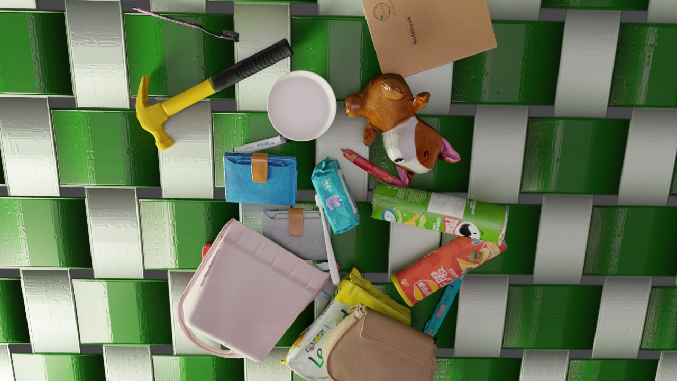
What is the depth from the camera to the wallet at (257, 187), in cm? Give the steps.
Edges: (224, 179), (297, 179)
True size across the view ≈ 13.2 cm
Size in the image = 297 − 224 = 73 px
Focal length ≈ 490 px
Distance from the camera = focal length × true size ÷ size in the image = 490 × 13.2 ÷ 73 = 88.6 cm
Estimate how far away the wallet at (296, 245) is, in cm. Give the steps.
Edges: (262, 233), (323, 233)
True size across the view ≈ 11.7 cm
Size in the image = 323 − 262 = 61 px
Distance from the camera = focal length × true size ÷ size in the image = 490 × 11.7 ÷ 61 = 94.0 cm
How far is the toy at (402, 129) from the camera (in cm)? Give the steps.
Edges: (376, 76), (424, 173)
True size across the view ≈ 18.7 cm
Size in the image = √((424 − 376)² + (173 − 76)²) = 108 px
Distance from the camera = focal length × true size ÷ size in the image = 490 × 18.7 ÷ 108 = 84.8 cm
